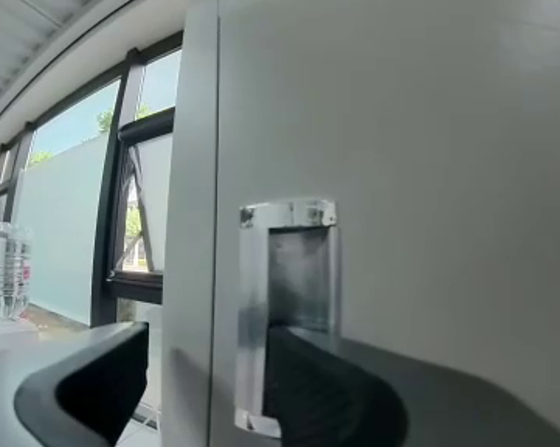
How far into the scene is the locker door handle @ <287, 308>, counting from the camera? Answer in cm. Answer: about 10.0cm
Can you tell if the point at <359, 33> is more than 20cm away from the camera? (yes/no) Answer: no
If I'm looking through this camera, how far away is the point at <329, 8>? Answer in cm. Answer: about 11.7cm
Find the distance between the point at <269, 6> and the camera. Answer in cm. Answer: about 12.6cm
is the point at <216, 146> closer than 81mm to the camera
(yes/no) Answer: no
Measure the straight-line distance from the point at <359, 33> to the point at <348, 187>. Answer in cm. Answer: about 8.9cm
